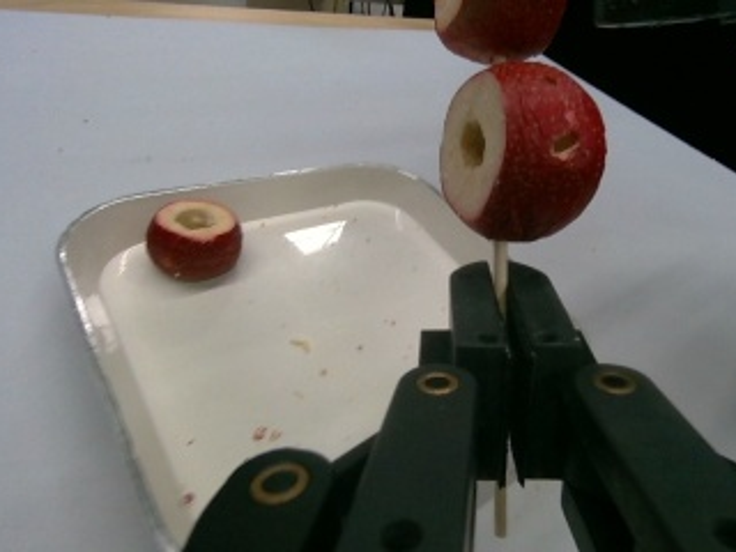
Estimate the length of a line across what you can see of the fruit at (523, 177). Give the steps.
True span ≈ 2.7 cm
Opposite edges: (523, 63), (523, 240)
Span in the image = 240 - 63 = 177 px
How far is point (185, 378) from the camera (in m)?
0.152
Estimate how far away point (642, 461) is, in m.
0.053
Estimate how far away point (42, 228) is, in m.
0.184
